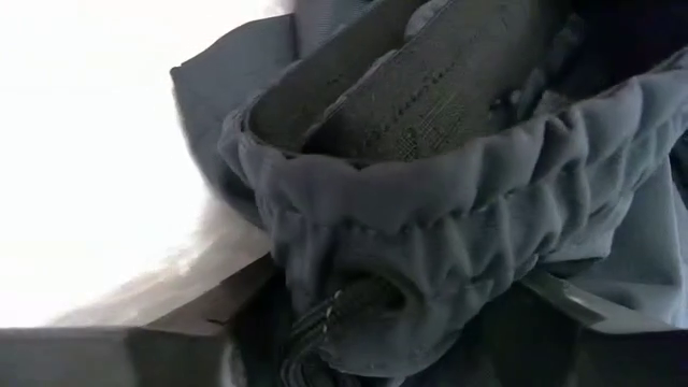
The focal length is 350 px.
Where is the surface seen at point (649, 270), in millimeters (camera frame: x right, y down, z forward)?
(96, 23, 109)

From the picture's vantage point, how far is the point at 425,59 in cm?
9.3

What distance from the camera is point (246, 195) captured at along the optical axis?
0.10 m

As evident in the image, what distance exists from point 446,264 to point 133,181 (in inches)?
3.07

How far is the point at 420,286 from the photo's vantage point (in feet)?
0.22

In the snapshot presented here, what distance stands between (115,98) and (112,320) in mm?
56

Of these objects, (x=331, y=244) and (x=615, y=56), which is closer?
(x=331, y=244)

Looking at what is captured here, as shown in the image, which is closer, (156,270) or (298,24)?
(156,270)

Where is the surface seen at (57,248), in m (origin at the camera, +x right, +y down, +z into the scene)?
(-0.066, 0.012, 0.078)

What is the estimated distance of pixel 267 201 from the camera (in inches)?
2.88

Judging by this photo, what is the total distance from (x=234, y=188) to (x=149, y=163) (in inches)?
0.88

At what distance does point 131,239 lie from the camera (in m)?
0.09

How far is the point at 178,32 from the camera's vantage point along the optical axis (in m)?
0.10

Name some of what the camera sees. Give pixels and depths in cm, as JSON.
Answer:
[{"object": "gathered elastic waistband", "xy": [430, 204], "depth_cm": 6.4}]

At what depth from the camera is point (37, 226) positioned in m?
0.08

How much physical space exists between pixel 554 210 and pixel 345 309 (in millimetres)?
48

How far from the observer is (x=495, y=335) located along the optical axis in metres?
0.08
